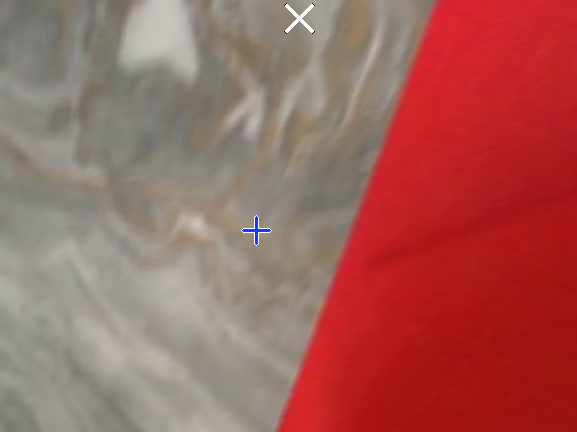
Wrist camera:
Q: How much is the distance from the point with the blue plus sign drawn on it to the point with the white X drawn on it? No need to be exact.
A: 35 millimeters.
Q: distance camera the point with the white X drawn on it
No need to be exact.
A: 116 millimeters.
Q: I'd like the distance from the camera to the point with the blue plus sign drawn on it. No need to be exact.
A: 122 millimeters.
